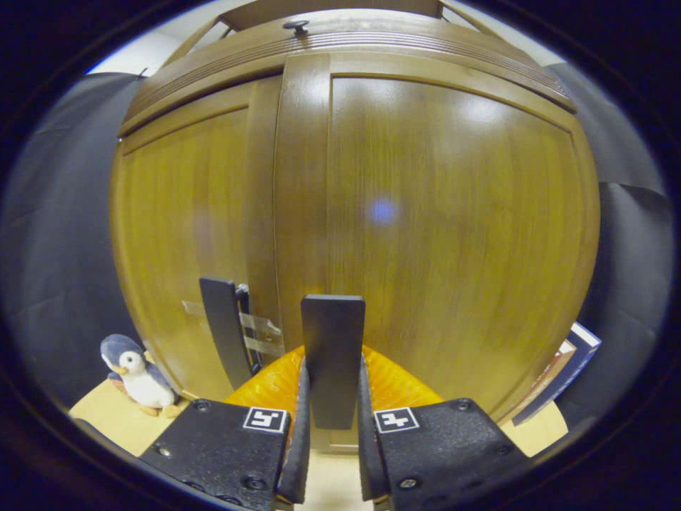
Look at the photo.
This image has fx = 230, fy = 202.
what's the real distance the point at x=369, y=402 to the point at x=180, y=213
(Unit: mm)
219mm
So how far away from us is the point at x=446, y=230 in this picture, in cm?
14.6cm
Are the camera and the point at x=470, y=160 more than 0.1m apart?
yes
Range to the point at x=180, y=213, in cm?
16.8cm
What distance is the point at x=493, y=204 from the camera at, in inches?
5.4in
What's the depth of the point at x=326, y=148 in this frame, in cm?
14.1cm
